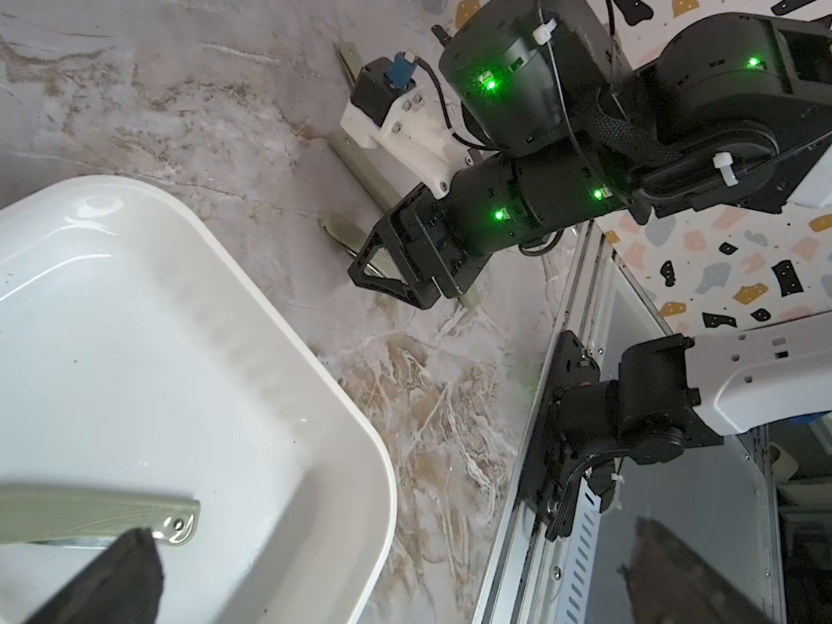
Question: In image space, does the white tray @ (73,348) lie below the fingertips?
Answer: no

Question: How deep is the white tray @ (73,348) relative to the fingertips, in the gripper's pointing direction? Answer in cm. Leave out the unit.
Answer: 15.7

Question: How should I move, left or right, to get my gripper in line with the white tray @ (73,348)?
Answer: left

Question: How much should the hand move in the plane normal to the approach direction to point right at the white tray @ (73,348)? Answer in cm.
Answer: left by 16.9, down by 7.1

